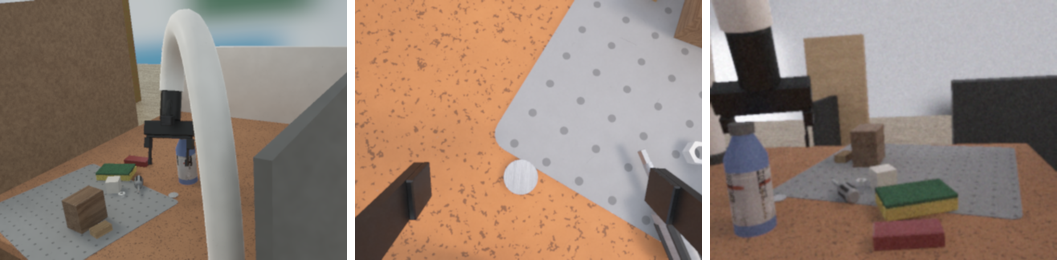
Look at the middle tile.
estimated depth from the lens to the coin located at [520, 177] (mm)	183
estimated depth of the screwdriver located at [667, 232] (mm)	165
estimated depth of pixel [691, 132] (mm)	198
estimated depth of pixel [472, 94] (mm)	196
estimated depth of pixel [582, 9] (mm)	214
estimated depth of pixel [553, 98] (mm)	198
